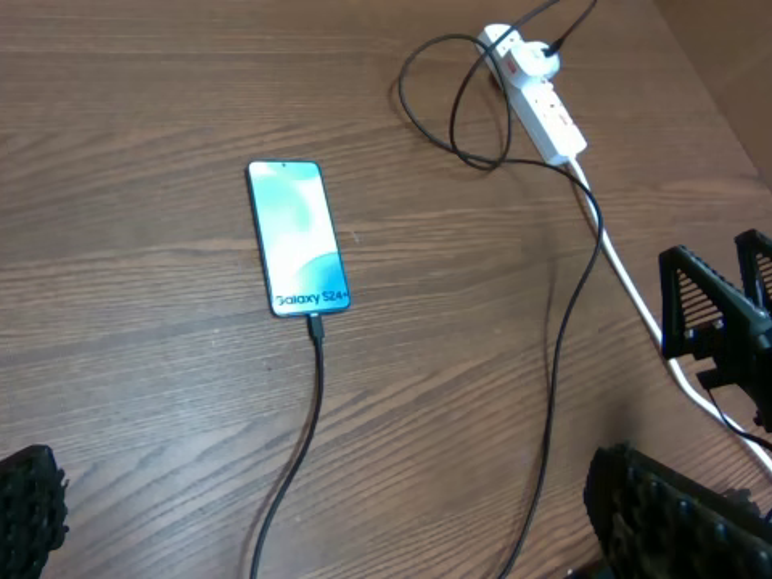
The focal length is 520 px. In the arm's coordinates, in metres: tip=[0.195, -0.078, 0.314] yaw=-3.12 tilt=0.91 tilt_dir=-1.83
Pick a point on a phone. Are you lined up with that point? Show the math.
Phone: at (306, 280)
Going straight down, the gripper lands at: (158, 503)
Gap right in the picture ≈ 0.106 m
Gap up in the picture ≈ 0.190 m
Picture right, in the arm's axes = (cos(yaw), sin(yaw)) = (cos(-3.12), sin(-3.12)) = (-1.000, -0.022)
Picture up, in the arm's axes = (-sin(yaw), cos(yaw)) = (0.022, -1.000)
Move = gap right × picture right + gap up × picture up = 0.106 × (-1.000, -0.022) + 0.190 × (0.022, -1.000) = (-0.102, -0.192) m
Target = tip + move = (0.195, -0.078) + (-0.102, -0.192) = (0.093, -0.270) m
Distance to move = √((-0.102)² + (-0.192)²) = 0.217 m
Lined up (within 0.02 m)? 0.217 ≥ 0.02, so no
